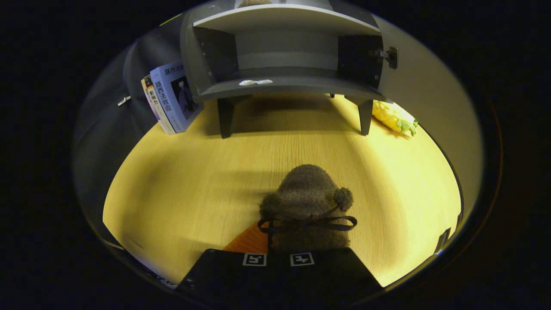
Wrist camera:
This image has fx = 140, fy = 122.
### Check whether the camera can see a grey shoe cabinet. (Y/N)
Y

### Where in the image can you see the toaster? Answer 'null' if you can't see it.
null

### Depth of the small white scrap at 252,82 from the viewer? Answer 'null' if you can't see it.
0.211 m

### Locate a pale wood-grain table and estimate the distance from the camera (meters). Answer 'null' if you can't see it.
181,185, 0.219 m

